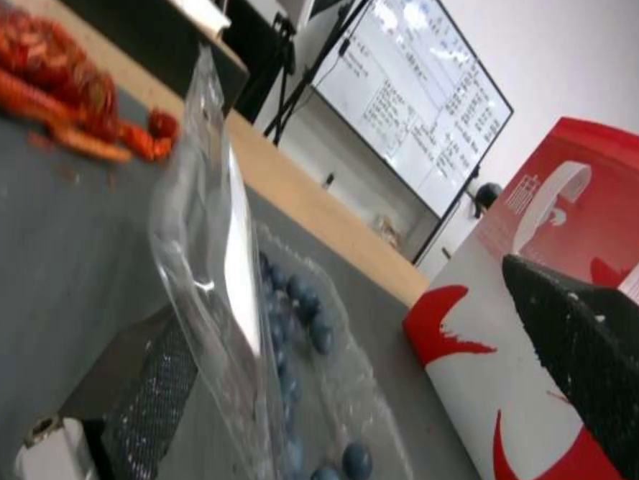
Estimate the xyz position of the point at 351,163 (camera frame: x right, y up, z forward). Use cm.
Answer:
(28.6, 49.6, 307.2)

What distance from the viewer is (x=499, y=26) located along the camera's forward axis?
2675mm

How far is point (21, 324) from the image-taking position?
15.0 cm

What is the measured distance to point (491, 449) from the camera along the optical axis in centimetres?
34.6

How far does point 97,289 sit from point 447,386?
1.198ft

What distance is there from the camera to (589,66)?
289.2cm

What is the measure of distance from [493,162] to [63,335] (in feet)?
11.15

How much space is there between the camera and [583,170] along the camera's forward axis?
0.33 meters

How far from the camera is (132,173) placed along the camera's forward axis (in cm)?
28.2

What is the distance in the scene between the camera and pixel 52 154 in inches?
9.14

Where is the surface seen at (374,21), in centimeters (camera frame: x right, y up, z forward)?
(37.9, 112.8, 242.2)

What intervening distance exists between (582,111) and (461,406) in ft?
11.49

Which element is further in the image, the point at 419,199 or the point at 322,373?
the point at 419,199

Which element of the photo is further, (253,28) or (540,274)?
(253,28)

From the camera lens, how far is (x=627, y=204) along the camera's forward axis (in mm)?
298

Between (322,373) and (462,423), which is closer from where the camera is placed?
(322,373)

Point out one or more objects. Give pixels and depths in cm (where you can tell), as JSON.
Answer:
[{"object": "blueberries", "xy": [322, 340], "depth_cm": 29.3}, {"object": "clear lid", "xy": [211, 275]}, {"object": "bag", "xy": [459, 396], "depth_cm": 39.1}]

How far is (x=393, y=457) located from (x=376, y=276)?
32.5 cm
